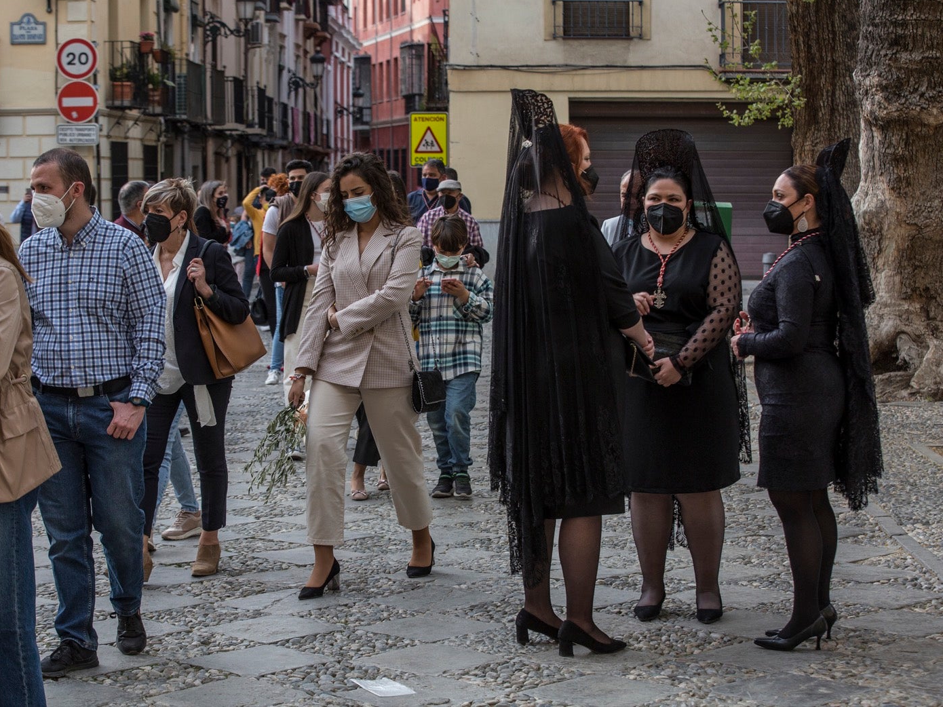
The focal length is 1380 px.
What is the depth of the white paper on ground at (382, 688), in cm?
484.4
